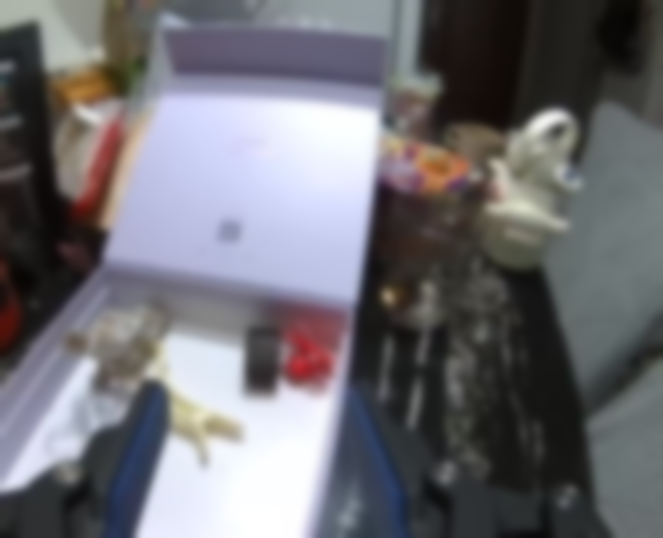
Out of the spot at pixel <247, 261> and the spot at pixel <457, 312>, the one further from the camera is the spot at pixel <457, 312>.
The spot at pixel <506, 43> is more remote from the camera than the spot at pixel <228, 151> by 2683 mm.
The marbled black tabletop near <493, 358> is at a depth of 380 mm.
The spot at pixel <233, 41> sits 365 mm from the camera.
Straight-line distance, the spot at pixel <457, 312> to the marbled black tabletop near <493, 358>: 67 mm.
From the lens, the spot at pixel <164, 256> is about 336 mm away.
